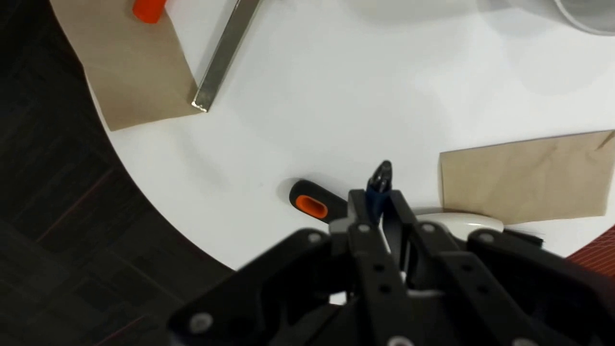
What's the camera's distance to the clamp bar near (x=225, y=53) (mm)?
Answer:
329 mm
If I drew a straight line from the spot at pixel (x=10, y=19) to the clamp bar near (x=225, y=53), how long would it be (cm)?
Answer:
112.8 cm
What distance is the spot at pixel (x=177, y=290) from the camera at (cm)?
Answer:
155.8 cm
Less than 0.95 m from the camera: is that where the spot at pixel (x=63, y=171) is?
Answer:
No
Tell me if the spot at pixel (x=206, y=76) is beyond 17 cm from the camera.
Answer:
Yes
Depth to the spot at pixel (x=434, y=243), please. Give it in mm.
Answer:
118 mm
